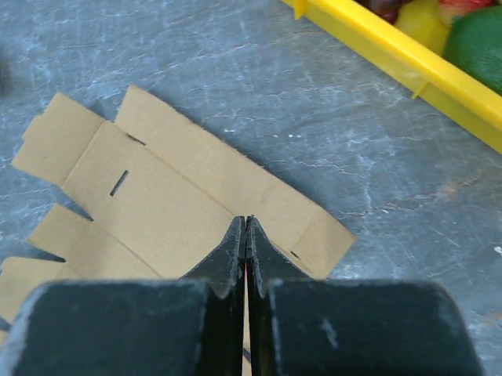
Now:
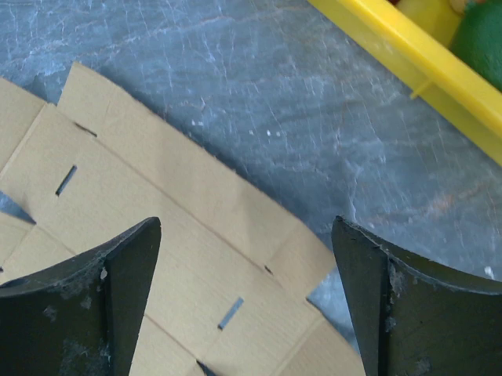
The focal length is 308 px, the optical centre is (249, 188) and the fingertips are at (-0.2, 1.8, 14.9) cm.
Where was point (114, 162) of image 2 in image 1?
[159, 166]
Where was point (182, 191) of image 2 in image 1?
[217, 187]
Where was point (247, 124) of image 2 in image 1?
[272, 129]
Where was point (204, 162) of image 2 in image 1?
[236, 162]
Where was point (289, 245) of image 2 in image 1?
[312, 230]
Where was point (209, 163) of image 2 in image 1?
[241, 162]
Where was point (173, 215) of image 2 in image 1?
[210, 209]
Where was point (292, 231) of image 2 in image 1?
[315, 217]
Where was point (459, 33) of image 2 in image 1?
[448, 42]
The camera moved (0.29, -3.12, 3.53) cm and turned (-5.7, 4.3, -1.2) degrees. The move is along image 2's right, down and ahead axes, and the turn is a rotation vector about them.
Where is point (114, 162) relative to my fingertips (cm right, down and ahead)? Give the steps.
In image 1: (159, 166)
Lens distortion: small
Corrected for the turn = (159, 166) rotated by (5.7, -4.3, 1.2) degrees = (133, 132)
Disparity in y = 132 - 162 = -30 px
Pixels from centre = 132 - 188 = -56 px
Depth = (focal length * move down - pixels from centre * move ahead) / disparity = (308 * (-3.12) - (-56) * 3.53) / (-30) = (-960.96 - (-197.68)) / (-30) = -763.28 / (-30) = 25.4 cm
Right of the camera ≈ -11.3 cm
Down from the camera ≈ -2.2 cm
From the fingertips = (right, down, depth) - fingertips = (-11.3, -2.2, 25.4) - (-0.2, 1.8, 14.9) = (-11.1, -4.0, 10.5) cm
Between the fingers? no
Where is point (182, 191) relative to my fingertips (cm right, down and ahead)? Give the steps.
In image 1: (217, 187)
Lens distortion: small
Corrected for the turn = (217, 187) rotated by (5.7, -4.3, 1.2) degrees = (194, 155)
Disparity in y = 155 - 191 = -36 px
Pixels from centre = 155 - 188 = -33 px
Depth = (focal length * move down - pixels from centre * move ahead) / disparity = (308 * (-3.12) - (-33) * 3.53) / (-36) = (-960.96 - (-116.49)) / (-36) = -844.47 / (-36) = 23.5 cm
Right of the camera = (x - centre x) * depth / focal length = (182 - 249) * 23.5 / 308 = -5.1 cm
Down from the camera = (y - centre y) * depth / focal length = (191 - 188) * 23.5 / 308 = 0.2 cm
From the fingertips = (right, down, depth) - fingertips = (-5.1, 0.2, 23.5) - (-0.2, 1.8, 14.9) = (-4.9, -1.6, 8.6) cm
Between the fingers? no
